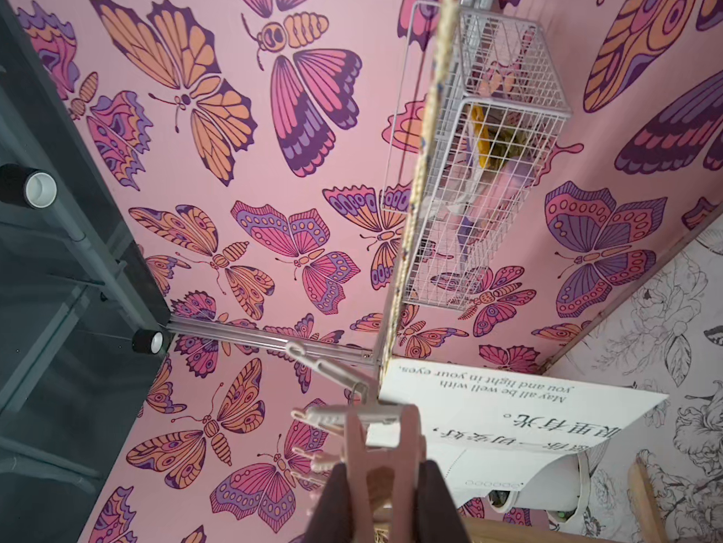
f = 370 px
Estimate the distance from the camera to point x=405, y=370. [centimeters] 18.8
closest to cam between point x=301, y=243 and point x=597, y=6? point x=597, y=6
Point x=704, y=363 is how far from the camera in centimeters? 46.2
Next: point x=615, y=309 or point x=287, y=10, which is closer to the camera? point x=287, y=10
Work out how far point x=368, y=454 is from the camera's viewpoint. [centimeters] 9.4
Measure the straight-line distance from point x=287, y=10 to point x=405, y=370. [centimeters] 40.5
